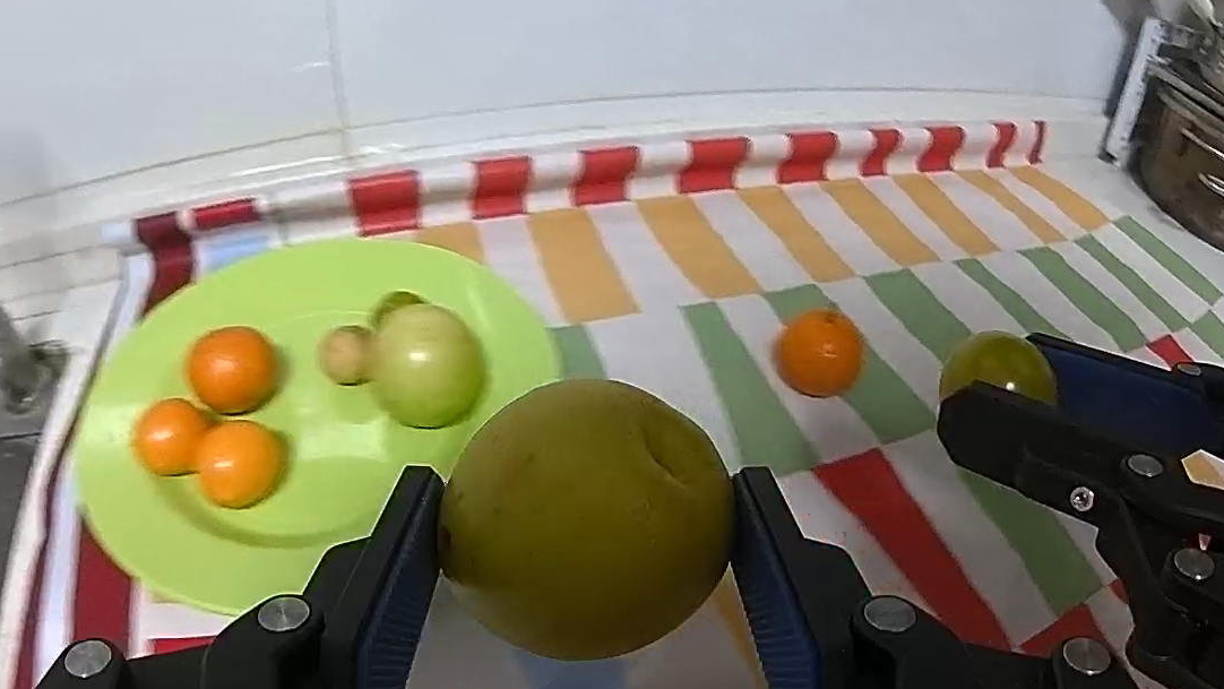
[request] Suppose a cable pulls the large yellow-green fruit near (589, 504) and the orange near (821, 345) toward the lens at the same speed. Does the large yellow-green fruit near (589, 504) arrive first?
[reply] yes
[request] Would pushing the orange near (821, 345) toward the large yellow-green fruit near (589, 504) send it rightward in this image?
[reply] no
[request] Which sits closer to the frame's left border: the large yellow-green fruit near (589, 504) or the orange near (821, 345)?
[reply] the large yellow-green fruit
[request] After turning this image 90 degrees to the right, is the green tomato near (1003, 360) in the top or bottom half?
[reply] bottom
[request] To bring the camera into contact with one of the orange near (821, 345) or the large yellow-green fruit near (589, 504), which needs more travel?
[reply] the orange
[request] Sorting by position in the frame with the lowest in the image listed first, which of the green tomato near (1003, 360) or the large yellow-green fruit near (589, 504) comes first?
[reply] the large yellow-green fruit
